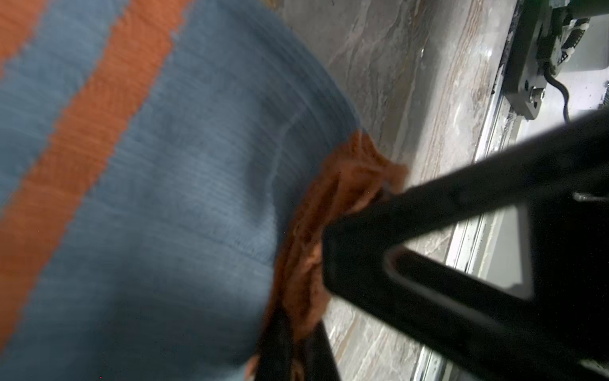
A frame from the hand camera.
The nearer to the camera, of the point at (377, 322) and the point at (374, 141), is the point at (374, 141).
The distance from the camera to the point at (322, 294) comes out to 83mm.
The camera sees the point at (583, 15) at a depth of 194mm.
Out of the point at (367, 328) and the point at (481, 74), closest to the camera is the point at (367, 328).
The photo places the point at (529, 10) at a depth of 184mm.
